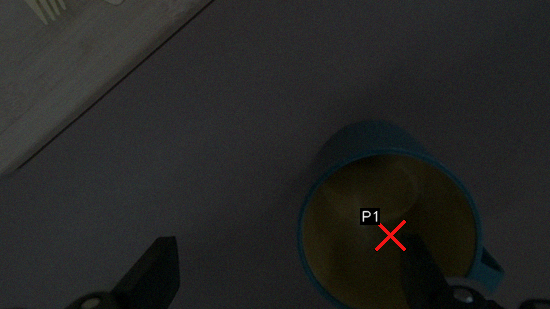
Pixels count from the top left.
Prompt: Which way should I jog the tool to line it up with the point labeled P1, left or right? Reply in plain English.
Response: To center on the point labeled P1, the arm must translate right.

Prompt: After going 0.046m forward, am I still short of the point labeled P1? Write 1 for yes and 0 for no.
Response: 1

